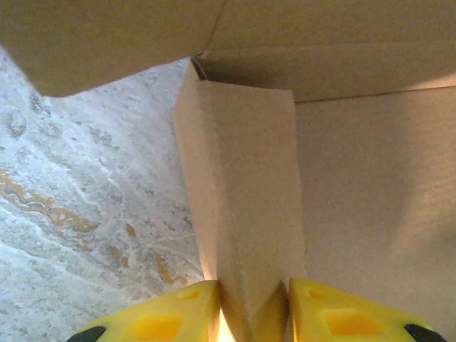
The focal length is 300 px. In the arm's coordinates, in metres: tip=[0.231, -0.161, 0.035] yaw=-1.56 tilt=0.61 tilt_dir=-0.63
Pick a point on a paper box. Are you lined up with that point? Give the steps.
Paper box: pixel (367, 191)
Going straight down, the gripper lands at: (252, 296)
Offset right in the picture: about 0.065 m
Offset up in the picture: about 0.033 m
Picture right, in the arm's axes = (cos(yaw), sin(yaw)) = (cos(-1.56), sin(-1.56)) = (0.011, -1.000)
Picture up, in the arm's axes = (-sin(yaw), cos(yaw)) = (1.000, 0.011)
Move = offset right * picture right + offset up * picture up = 0.065 * (0.011, -1.000) + 0.033 * (1.000, 0.011) = (0.034, -0.065) m
New position = tip + move = (0.231, -0.161) + (0.034, -0.065) = (0.265, -0.226) m
Length of the move = sqrt(0.034^2 + (-0.065)^2) = 0.073 m
Lined up (within 0.02 m)? 0.073 >= 0.02, so no
